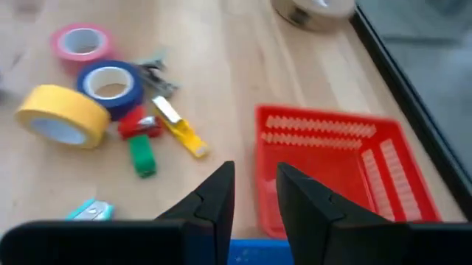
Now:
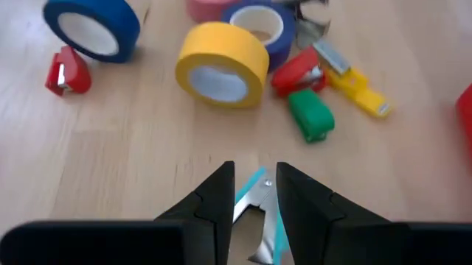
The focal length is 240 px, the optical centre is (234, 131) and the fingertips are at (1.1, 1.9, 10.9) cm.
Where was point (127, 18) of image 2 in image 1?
out of view
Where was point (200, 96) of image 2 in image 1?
[49, 139]
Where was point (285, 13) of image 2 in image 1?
[139, 74]
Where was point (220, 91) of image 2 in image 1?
[63, 136]
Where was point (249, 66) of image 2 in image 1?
[79, 120]
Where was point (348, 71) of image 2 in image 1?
[179, 122]
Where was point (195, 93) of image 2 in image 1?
[43, 137]
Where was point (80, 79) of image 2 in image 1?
out of view
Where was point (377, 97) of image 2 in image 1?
[198, 142]
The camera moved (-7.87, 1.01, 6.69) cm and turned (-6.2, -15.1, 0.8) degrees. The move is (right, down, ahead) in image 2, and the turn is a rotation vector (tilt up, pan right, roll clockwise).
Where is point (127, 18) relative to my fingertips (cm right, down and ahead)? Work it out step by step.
Same point in image 1: out of view, so can't triangulate
Estimated depth ≈ 17.7 cm
Right of the camera ≈ -7.9 cm
Down from the camera ≈ -8.5 cm
Offset = (right, down, depth) - fingertips = (-7.9, -8.5, 17.7) - (1.1, 1.9, 10.9) = (-9.0, -10.4, 6.8) cm
Between the fingers? no
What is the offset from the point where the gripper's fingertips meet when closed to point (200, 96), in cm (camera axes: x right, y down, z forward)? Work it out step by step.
Same point in image 1: (49, 139)
Lens distortion: small
Corrected for the turn = (49, 139) rotated by (6.2, 15.1, -0.8) degrees = (134, 115)
Shift in x = 134 - 200 = -66 px
Pixels from centre = 134 - 234 = -100 px
Depth = (focal length · move right - pixels from centre · move ahead) / shift = (240 · (-7.87) - (-100) · 6.69) / (-66) = (-1888.8 - (-669)) / (-66) = -1219.8 / (-66) = 18.5 cm
Right of the camera = (x - centre x) · depth / focal length = (200 - 234) · 18.5 / 240 = -2.6 cm
Down from the camera = (y - centre y) · depth / focal length = (96 - 131) · 18.5 / 240 = -2.7 cm
Offset = (right, down, depth) - fingertips = (-2.6, -2.7, 18.5) - (1.1, 1.9, 10.9) = (-3.7, -4.6, 7.6) cm
Between the fingers? no
